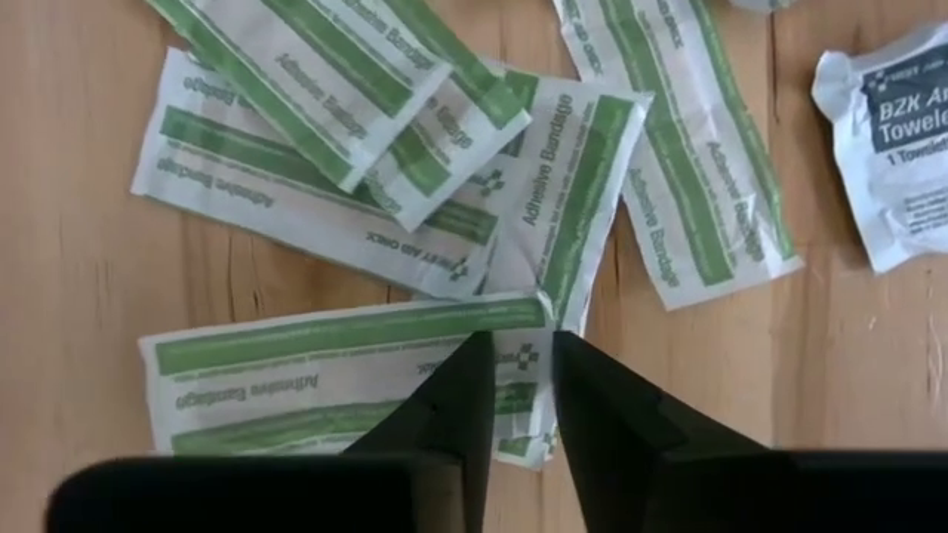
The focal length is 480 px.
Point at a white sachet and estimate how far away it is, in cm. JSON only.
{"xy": [880, 89], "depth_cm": 10.7}
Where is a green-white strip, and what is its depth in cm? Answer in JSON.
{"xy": [218, 350], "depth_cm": 11.3}
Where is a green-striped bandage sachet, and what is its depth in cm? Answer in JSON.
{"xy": [336, 74], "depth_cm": 11.0}
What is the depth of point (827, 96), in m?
0.108
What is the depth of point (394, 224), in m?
0.112
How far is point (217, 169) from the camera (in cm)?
11.1
